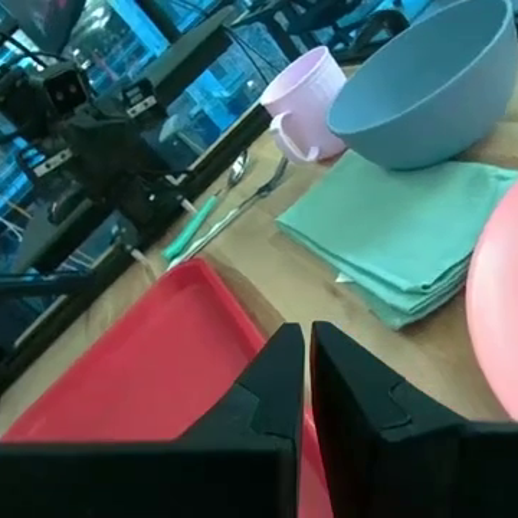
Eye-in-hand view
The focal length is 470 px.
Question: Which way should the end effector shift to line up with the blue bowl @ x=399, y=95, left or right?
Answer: Right

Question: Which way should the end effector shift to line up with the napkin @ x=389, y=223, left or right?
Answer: Right

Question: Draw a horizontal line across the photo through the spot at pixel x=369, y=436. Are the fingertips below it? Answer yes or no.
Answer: No

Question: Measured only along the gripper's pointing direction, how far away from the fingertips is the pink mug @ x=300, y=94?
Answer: Roughly 37.5 centimetres

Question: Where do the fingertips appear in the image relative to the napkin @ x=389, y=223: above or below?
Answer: Below

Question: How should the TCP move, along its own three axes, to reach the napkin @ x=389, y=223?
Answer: 8.4 centimetres right, 3.7 centimetres down, 22.9 centimetres forward

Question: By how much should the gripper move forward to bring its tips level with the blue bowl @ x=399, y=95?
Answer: Roughly 34.3 centimetres

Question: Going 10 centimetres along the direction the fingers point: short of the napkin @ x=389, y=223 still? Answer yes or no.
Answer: Yes

